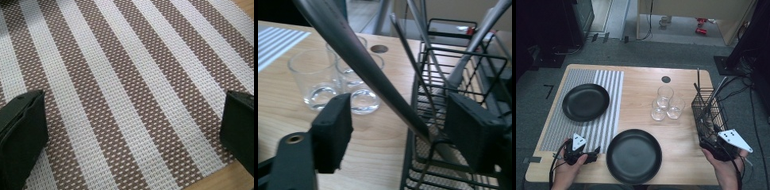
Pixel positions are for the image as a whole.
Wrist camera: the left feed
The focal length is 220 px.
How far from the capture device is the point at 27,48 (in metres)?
0.122

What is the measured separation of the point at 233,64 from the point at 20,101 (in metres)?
0.109

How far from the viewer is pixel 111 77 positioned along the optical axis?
0.116 m

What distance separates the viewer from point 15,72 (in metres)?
0.115

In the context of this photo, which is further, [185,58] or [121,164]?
[185,58]

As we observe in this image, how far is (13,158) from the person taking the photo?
6.5 centimetres

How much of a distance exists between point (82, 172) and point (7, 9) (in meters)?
0.114

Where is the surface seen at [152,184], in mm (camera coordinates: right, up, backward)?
(10, -37, -93)

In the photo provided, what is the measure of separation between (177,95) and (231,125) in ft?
0.106

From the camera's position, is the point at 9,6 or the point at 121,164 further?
the point at 9,6

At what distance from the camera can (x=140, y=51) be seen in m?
0.125

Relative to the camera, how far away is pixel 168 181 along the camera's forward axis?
94mm

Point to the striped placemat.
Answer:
[117,70]

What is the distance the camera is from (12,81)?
0.112 metres

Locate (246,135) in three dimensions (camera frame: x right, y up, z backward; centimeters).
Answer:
(4.1, -1.4, -7.8)

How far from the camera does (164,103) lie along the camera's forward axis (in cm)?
11.1

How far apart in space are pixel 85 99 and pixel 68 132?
0.71 inches

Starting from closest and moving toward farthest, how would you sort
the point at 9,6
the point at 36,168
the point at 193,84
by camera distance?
the point at 36,168 < the point at 193,84 < the point at 9,6
